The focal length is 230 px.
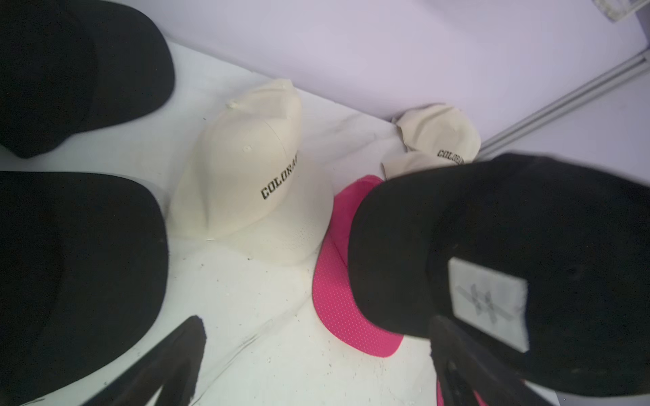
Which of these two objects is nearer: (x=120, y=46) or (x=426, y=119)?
(x=120, y=46)

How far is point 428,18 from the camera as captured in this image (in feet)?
1.243

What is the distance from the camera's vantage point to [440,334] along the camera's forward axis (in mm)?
89

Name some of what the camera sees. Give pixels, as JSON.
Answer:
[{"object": "white tag", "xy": [488, 302]}]

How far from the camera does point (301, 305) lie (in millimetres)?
299

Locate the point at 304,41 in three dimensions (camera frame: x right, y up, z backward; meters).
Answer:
(-0.026, 0.257, -0.395)

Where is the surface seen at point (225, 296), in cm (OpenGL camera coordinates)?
(-10.8, -10.4, -26.2)

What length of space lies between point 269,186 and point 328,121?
210 mm

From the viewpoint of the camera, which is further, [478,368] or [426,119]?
[426,119]

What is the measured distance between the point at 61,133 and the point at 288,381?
0.354 meters

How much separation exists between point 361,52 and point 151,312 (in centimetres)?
47.3

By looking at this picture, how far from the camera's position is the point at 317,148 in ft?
1.334

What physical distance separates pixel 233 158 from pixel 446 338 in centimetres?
24.9

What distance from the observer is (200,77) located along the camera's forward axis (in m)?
0.348

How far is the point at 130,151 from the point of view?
26.8cm

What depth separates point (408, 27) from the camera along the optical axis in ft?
1.278

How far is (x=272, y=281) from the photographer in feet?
0.960

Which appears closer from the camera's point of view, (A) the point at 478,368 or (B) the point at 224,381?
(A) the point at 478,368
